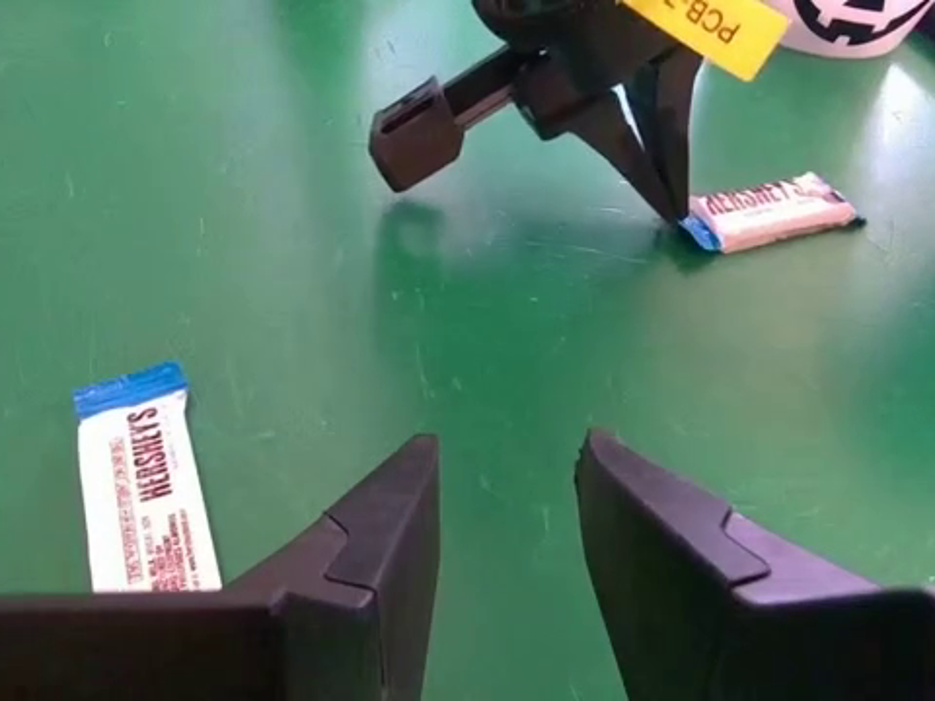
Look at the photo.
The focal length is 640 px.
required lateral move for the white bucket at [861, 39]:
right
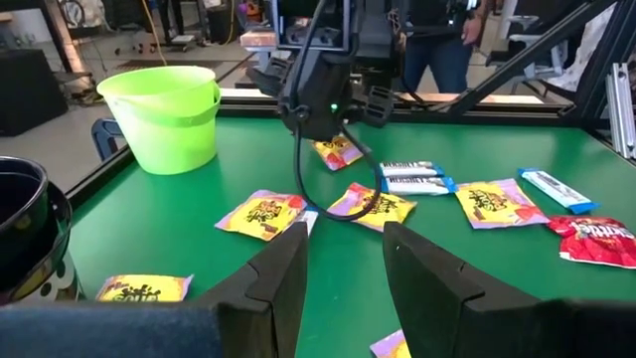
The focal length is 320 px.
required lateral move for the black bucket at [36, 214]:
left
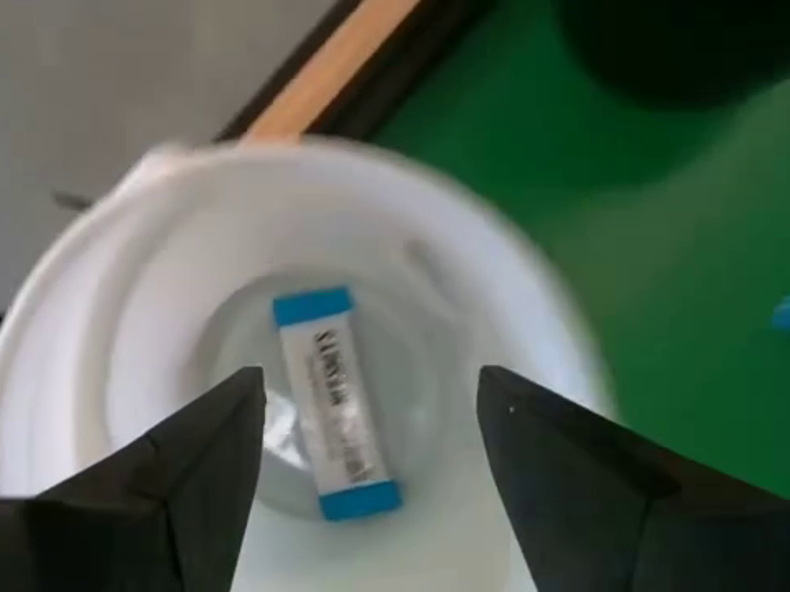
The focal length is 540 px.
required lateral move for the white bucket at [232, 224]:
left
